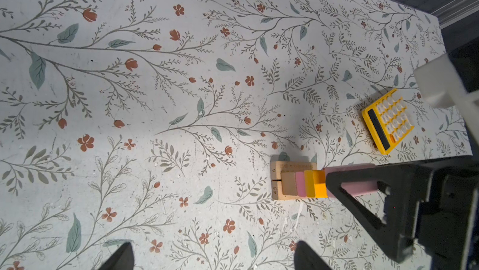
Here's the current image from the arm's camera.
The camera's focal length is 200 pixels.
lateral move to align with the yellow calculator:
13.3 inches to the right
